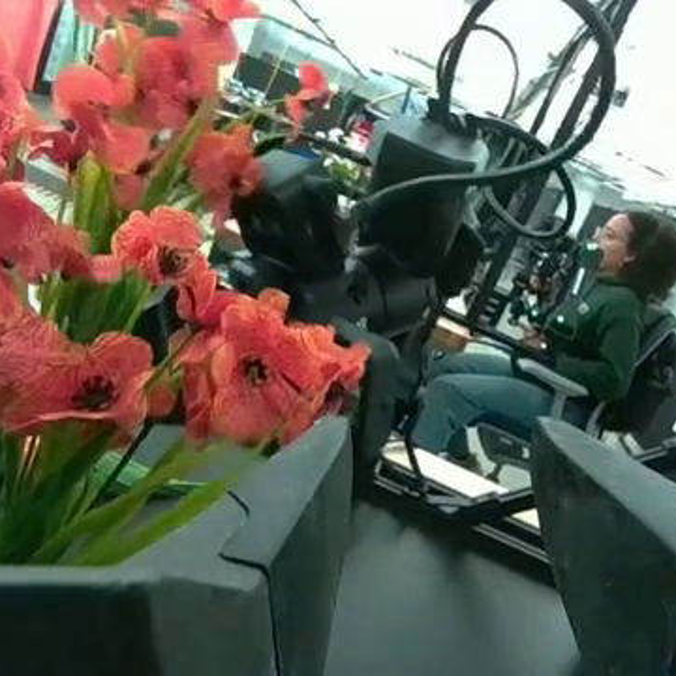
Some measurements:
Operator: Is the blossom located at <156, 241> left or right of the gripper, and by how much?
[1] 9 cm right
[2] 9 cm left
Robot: 2
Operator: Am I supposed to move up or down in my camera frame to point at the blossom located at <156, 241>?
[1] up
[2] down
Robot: 1
